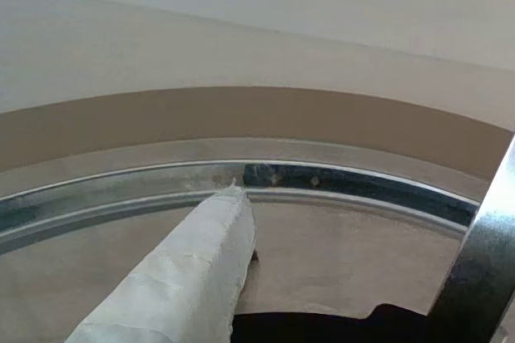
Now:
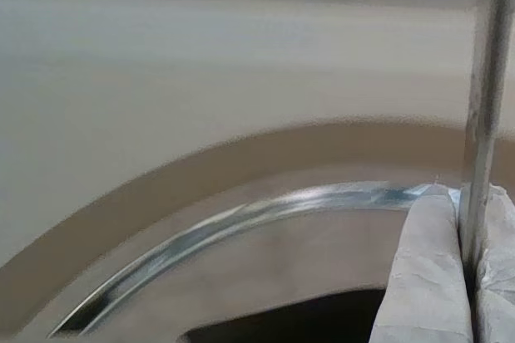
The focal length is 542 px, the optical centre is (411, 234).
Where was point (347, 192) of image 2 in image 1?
moved
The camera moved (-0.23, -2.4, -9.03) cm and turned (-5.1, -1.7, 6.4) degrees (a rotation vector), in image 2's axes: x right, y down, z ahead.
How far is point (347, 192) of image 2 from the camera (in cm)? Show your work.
Match in image 1: it moved, so can't triangulate
Depth ≈ 21.3 cm
